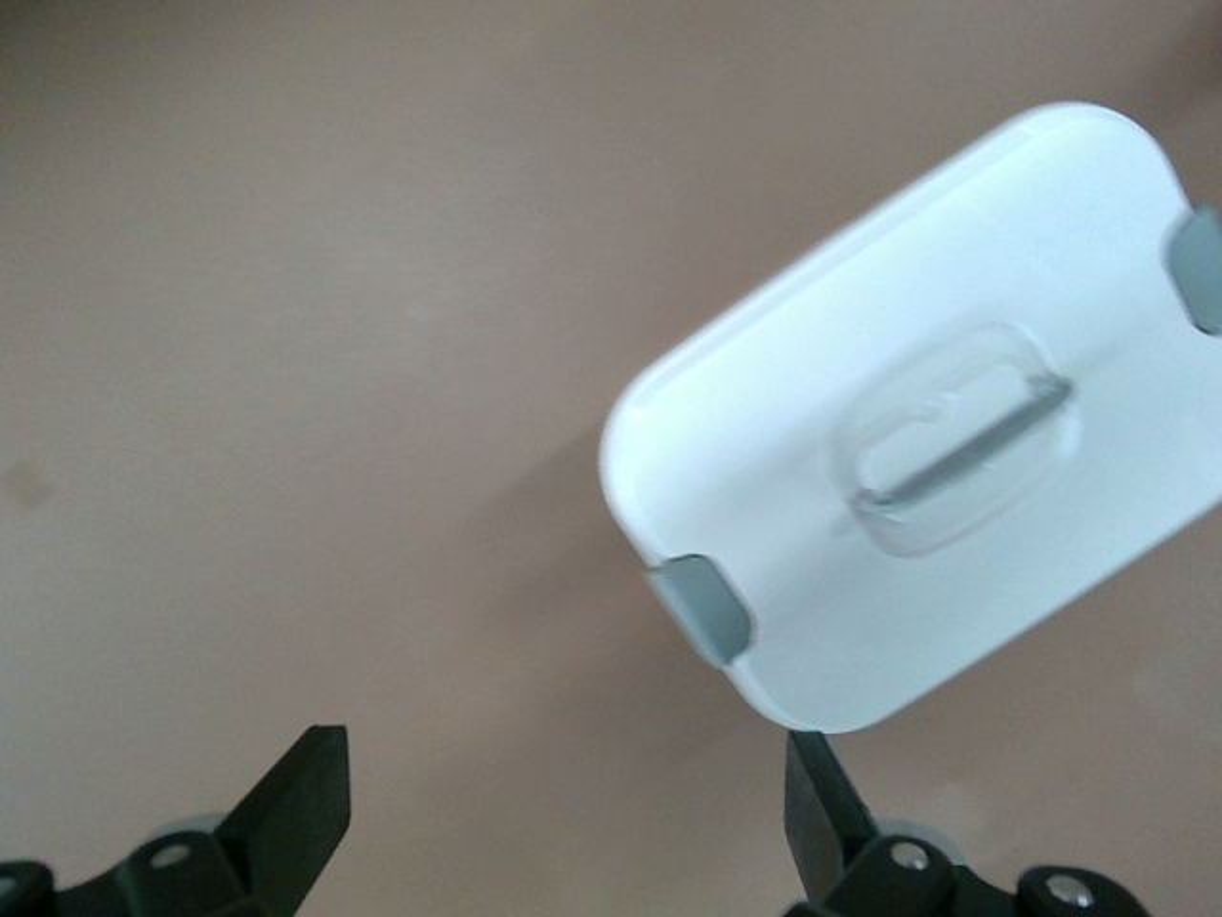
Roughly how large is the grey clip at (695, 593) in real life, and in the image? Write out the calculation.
True span ≈ 6.2 cm
Edges: (672, 560), (738, 654)
Span in pixels = √((738 - 672)² + (654 - 560)²) = 115 px
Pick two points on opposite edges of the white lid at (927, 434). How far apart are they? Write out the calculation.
True span ≈ 30.6 cm
Edges: (669, 604), (1167, 277)
Span in pixels = √((1167 - 669)² + (604 - 277)²) = 596 px
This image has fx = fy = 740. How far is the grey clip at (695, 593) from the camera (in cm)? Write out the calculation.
Depth = focal length · true span / span in pixels = 740 · 6.2 / 115 = 39.9 cm
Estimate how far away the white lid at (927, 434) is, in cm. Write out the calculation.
Depth = focal length · true span / span in pixels = 740 · 30.6 / 596 = 38.0 cm
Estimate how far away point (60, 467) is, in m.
0.484
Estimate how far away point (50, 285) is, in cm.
46.0
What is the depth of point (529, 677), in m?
0.543
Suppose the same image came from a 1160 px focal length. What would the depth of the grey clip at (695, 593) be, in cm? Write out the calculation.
Depth = focal length · true span / span in pixels = 1160 · 6.2 / 115 = 62.5 cm
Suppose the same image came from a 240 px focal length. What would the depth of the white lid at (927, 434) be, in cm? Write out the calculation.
Depth = focal length · true span / span in pixels = 240 · 30.6 / 596 = 12.3 cm
